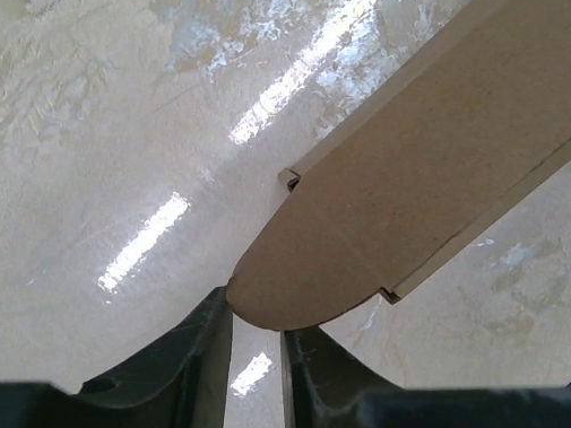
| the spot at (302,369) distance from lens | 83 mm |
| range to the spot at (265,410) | 235 mm |
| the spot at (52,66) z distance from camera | 218 mm |
